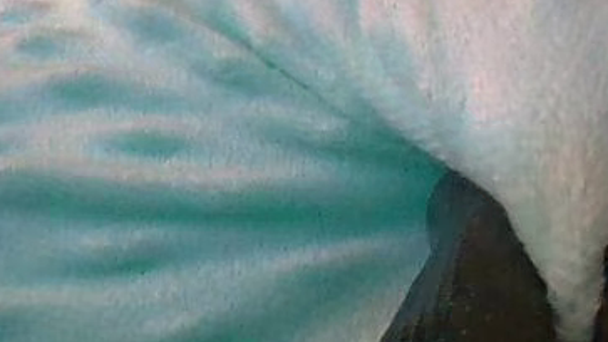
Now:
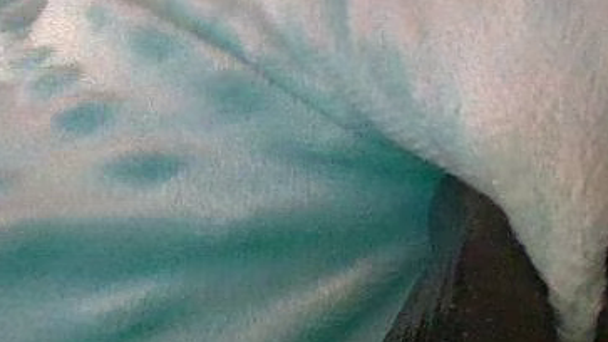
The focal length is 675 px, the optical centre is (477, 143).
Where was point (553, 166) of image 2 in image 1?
moved
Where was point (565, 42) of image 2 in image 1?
moved
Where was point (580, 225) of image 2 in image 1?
moved
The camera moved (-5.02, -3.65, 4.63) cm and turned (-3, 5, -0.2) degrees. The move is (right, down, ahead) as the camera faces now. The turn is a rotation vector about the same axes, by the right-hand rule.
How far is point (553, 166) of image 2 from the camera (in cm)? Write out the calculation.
Match in image 1: it moved, so can't triangulate
Depth ≈ 7.2 cm
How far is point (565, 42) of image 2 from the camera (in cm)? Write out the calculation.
Match in image 1: it moved, so can't triangulate
Depth ≈ 8.1 cm
